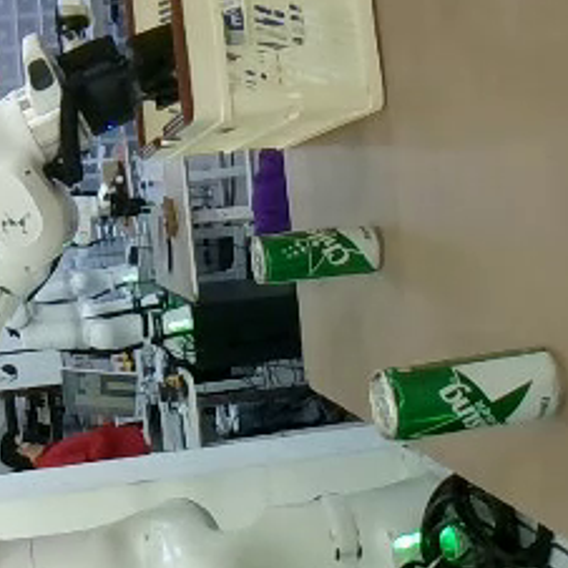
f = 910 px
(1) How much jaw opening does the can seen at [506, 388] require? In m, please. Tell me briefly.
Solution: Somewhere near 0.046m.
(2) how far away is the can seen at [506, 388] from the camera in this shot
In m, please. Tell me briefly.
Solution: It's 0.619m away.
